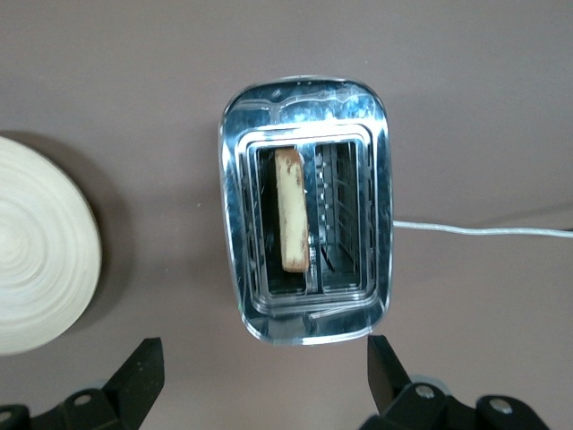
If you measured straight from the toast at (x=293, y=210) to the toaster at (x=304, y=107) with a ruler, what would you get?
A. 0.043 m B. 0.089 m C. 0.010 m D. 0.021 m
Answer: B.
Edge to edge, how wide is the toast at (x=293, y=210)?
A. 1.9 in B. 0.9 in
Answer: B.
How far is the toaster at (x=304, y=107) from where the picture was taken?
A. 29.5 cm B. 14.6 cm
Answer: A.
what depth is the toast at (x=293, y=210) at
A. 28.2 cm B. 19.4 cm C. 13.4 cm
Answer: A.
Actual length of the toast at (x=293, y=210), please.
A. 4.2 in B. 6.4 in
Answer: A.
